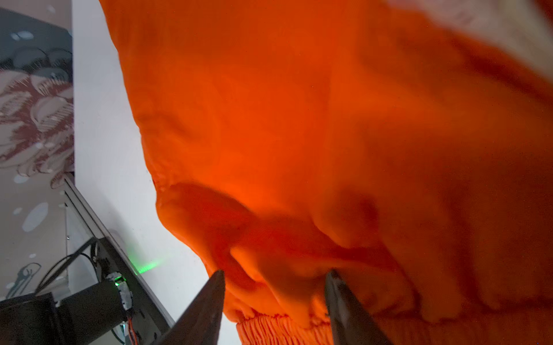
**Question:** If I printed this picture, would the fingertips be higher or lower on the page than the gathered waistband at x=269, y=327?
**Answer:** Higher.

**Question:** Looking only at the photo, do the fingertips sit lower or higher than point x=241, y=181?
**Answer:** Lower.

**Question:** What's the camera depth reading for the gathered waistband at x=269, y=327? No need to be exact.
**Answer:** Approximately 12 centimeters.

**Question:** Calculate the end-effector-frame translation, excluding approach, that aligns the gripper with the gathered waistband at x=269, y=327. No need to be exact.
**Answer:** 0 centimeters left, then 5 centimeters down.

